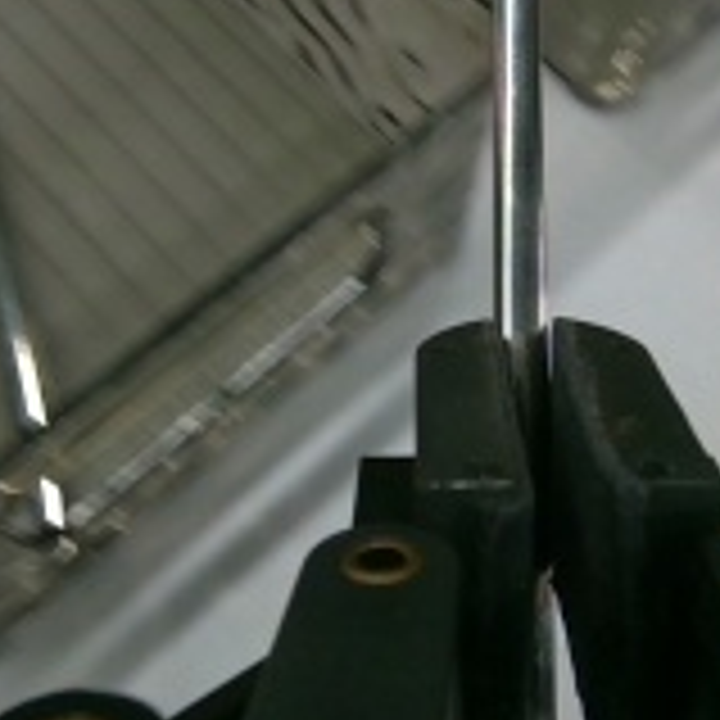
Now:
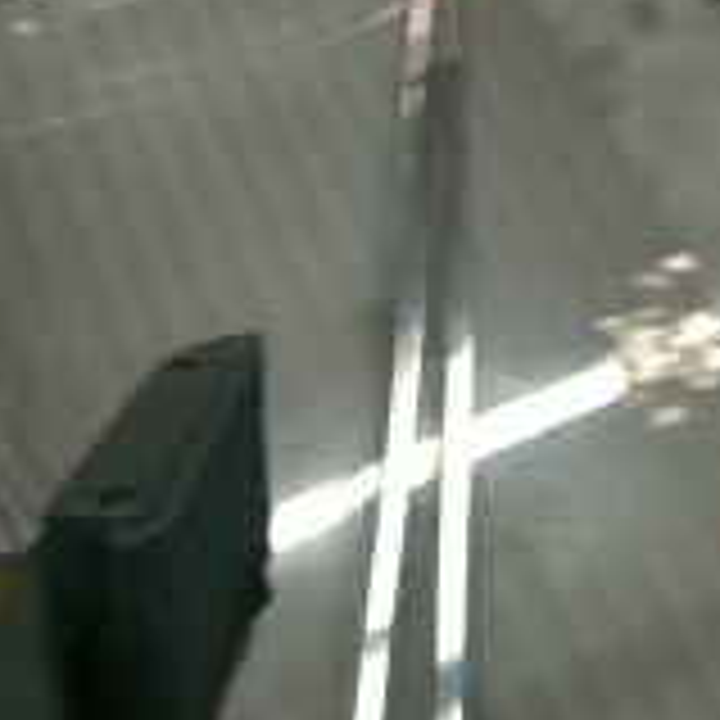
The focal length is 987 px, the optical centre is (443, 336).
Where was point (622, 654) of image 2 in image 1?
[162, 256]
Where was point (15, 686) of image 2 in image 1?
on the gripper
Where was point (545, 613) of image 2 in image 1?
[90, 245]
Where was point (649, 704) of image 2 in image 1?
[192, 285]
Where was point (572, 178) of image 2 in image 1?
out of view
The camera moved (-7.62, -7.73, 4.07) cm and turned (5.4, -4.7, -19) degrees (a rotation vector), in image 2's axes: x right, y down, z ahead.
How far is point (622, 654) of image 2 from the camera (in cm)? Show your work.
In image 1: (162, 256)
Lens distortion: small
With the camera's turn undone = (162, 256) rotated by (-5.4, 4.7, 19) degrees = (273, 276)
Disparity in y = 276 - 654 = -378 px
Pixels from centre = 276 - 336 = -60 px
Depth = (focal length × move down - pixels from centre × move ahead) / disparity = (987 × (-7.73) - (-60) × 4.07) / (-378) = (-7629.51 - (-244.2)) / (-378) = -7385.31 / (-378) = 19.5 cm
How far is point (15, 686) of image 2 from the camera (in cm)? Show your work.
In image 1: it moves with the camera, so can't triangulate
Estimated depth ≈ 5.6 cm
